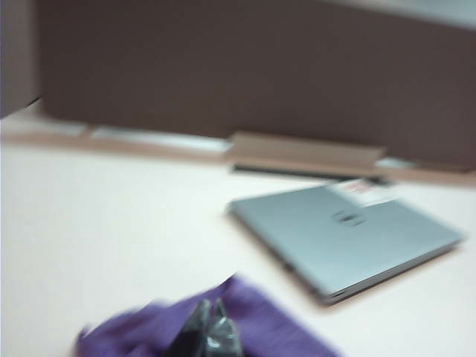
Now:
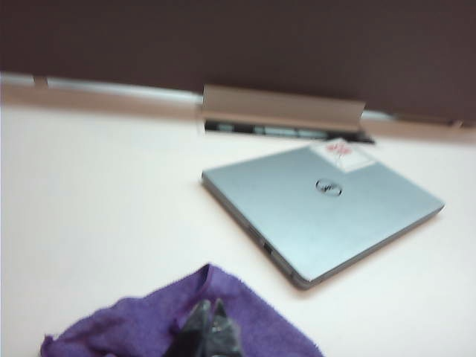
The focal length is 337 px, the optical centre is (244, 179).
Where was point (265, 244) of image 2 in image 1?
[287, 263]
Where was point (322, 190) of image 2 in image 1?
[341, 220]
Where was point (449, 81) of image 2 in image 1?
[462, 128]
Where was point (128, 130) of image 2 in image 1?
[162, 170]
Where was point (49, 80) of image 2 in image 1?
[95, 131]
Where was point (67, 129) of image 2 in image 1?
[109, 168]
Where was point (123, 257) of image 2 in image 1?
[155, 270]
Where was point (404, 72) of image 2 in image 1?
[417, 120]
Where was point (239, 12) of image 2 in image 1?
[261, 70]
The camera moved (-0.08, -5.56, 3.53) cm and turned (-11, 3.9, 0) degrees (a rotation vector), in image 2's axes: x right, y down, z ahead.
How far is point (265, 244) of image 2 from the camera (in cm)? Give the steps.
In image 1: (287, 263)
Lens distortion: small
Without the rotation = (287, 263) rotated by (11, -3.9, 0) degrees = (263, 196)
Disparity in y = 196 - 244 = -48 px
Pixels from centre = 196 - 179 = 17 px
Depth = (focal length * move down - pixels from centre * move ahead) / disparity = (337 * (-5.56) - 17 * 3.53) / (-48) = (-1873.72 - 60.01) / (-48) = -1933.73 / (-48) = 40.3 cm
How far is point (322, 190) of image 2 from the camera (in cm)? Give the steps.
In image 1: (341, 220)
Lens distortion: small
Without the rotation = (341, 220) rotated by (11, -3.9, 0) degrees = (316, 155)
Disparity in y = 155 - 190 = -35 px
Pixels from centre = 155 - 179 = -24 px
Depth = (focal length * move down - pixels from centre * move ahead) / disparity = (337 * (-5.56) - (-24) * 3.53) / (-35) = (-1873.72 - (-84.72)) / (-35) = -1789 / (-35) = 51.1 cm
